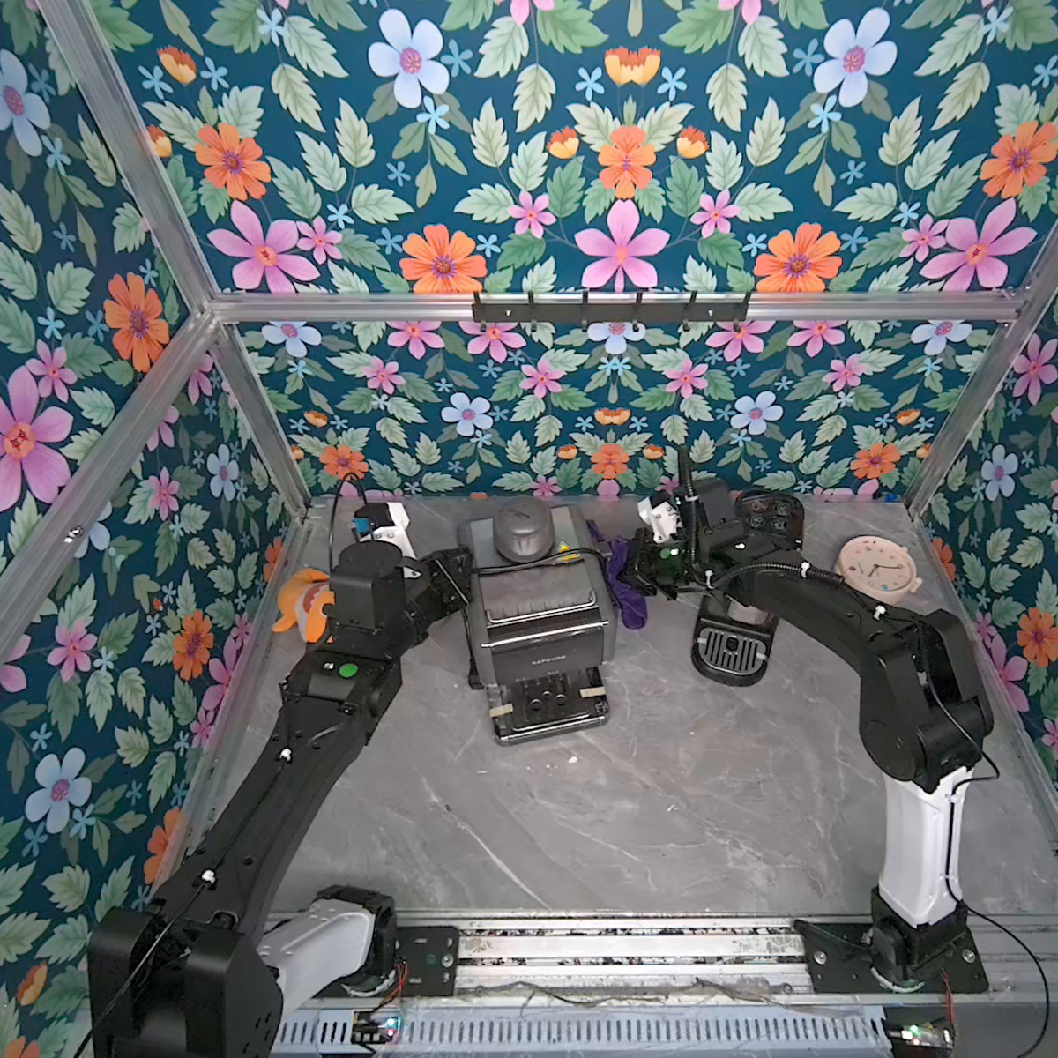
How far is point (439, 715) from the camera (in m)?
0.954
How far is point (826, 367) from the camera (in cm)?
105.1
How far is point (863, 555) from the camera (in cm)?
110.9
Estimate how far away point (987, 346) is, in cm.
101.5
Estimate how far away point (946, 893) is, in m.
0.629
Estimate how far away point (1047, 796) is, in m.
0.924
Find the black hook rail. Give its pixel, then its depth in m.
(587, 313), 0.933 m
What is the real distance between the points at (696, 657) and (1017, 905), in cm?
49.5
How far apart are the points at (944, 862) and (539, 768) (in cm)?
49.7
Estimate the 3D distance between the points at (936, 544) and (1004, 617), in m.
0.214
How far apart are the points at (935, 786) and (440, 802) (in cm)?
60.2
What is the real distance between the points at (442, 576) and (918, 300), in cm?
80.7
